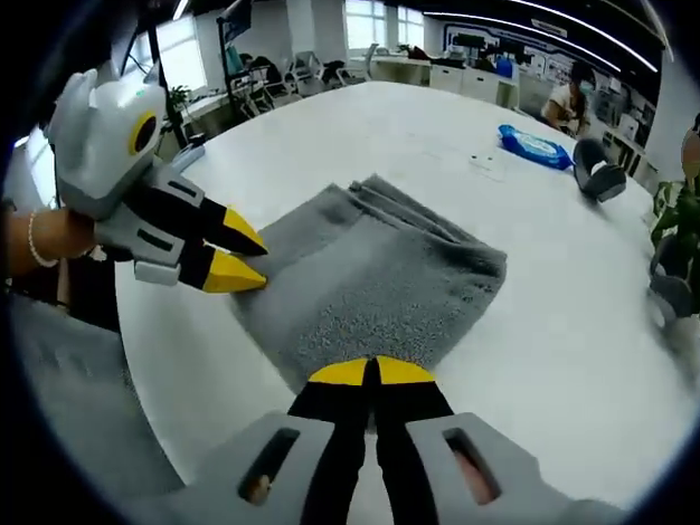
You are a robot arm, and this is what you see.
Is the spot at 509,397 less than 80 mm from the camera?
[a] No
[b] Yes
[a]
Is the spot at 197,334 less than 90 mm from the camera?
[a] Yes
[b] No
[b]
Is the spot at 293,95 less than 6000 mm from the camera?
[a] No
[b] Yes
[b]
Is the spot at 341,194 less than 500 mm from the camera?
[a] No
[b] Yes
[b]
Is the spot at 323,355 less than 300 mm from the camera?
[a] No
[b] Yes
[b]
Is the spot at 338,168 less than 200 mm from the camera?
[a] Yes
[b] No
[b]
